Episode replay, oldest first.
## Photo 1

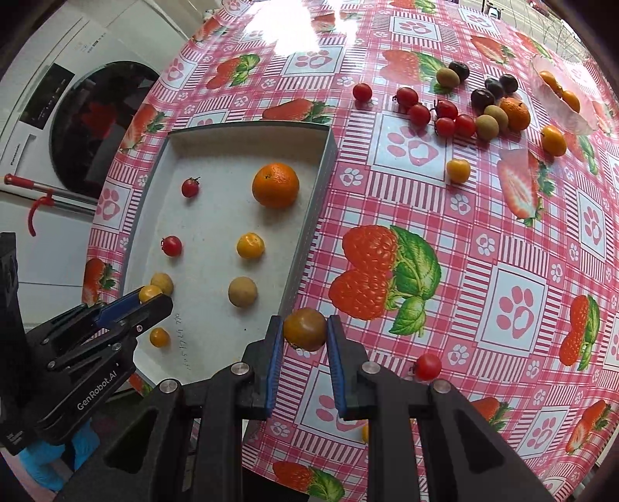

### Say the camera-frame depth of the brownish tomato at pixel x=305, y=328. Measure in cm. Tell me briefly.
Close to 10.7 cm.

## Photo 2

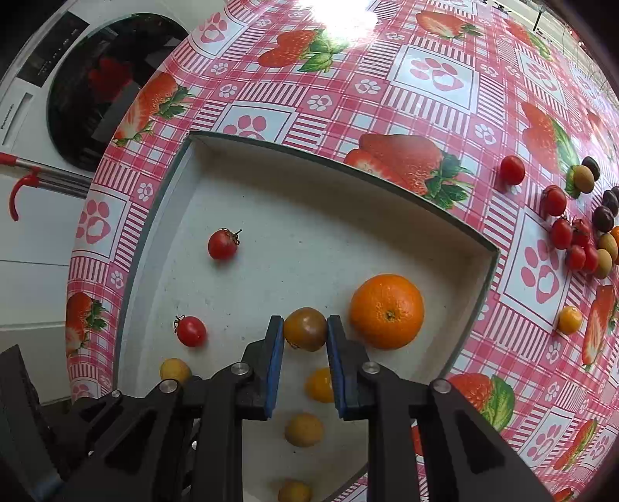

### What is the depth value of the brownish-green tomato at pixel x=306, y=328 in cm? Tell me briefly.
Around 11.0 cm.

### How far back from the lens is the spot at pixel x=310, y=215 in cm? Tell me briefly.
14.6 cm, roughly.

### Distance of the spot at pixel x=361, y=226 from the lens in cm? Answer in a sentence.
The spot at pixel x=361, y=226 sits about 13.8 cm away.

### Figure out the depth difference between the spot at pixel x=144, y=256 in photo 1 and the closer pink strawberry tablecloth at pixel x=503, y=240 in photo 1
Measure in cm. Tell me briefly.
10.3 cm, approximately.

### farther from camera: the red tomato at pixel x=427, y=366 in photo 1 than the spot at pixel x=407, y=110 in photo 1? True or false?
False.

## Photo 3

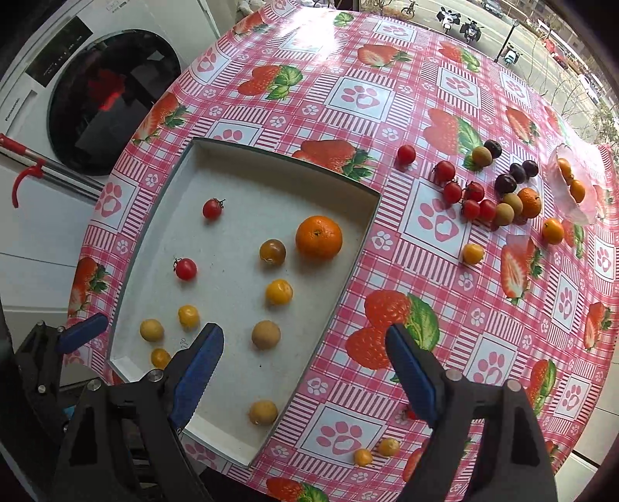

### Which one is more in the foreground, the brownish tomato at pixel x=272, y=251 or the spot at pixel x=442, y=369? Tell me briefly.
the spot at pixel x=442, y=369

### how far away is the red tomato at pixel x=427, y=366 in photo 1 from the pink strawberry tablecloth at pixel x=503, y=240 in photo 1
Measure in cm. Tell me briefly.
Around 12.5 cm.

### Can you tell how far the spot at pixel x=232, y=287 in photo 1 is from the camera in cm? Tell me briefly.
18.8 cm from the camera.

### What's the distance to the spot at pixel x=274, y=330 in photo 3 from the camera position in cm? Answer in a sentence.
That's 19.4 cm.

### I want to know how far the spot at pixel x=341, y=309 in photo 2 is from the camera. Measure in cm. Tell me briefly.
Depth: 13.8 cm.

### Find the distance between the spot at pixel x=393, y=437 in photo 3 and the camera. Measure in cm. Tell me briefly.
Looks like 18.6 cm.

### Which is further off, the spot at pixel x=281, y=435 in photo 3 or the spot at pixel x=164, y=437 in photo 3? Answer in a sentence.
The spot at pixel x=281, y=435 in photo 3 sits farther back.

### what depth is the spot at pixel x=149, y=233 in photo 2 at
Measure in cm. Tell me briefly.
15.1 cm.

